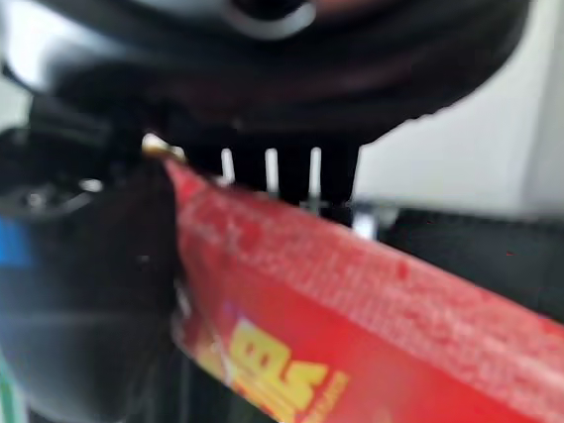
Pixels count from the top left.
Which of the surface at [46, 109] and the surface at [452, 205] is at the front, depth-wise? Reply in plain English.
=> Comparing the surface at [46, 109] with the surface at [452, 205], the nearer to the camera is the surface at [46, 109].
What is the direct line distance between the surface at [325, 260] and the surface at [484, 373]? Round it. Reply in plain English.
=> Taking depth into account, the surface at [325, 260] and the surface at [484, 373] are 4 centimeters apart.
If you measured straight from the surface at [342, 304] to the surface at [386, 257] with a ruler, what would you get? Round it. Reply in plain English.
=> In the real scene, the surface at [342, 304] and the surface at [386, 257] are separated by 2 centimeters, point to point.
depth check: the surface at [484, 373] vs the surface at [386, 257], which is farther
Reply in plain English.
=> Between the surface at [484, 373] and the surface at [386, 257], the greater distance from the camera belongs to the surface at [386, 257].
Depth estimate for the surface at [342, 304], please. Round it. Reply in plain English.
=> The surface at [342, 304] has a depth from the camera of 7 centimeters.
